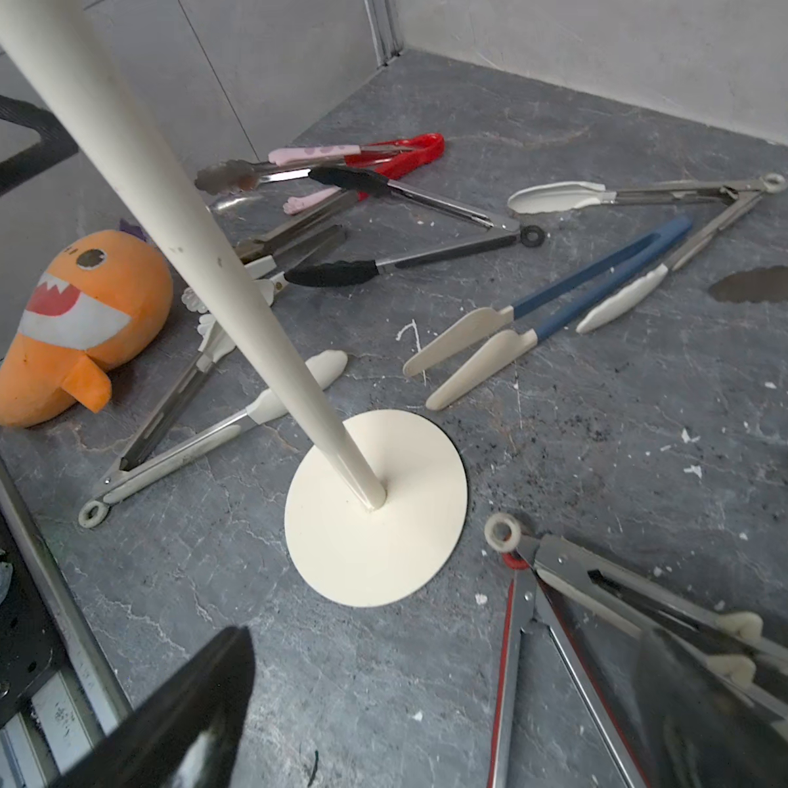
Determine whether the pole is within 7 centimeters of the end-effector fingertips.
No.

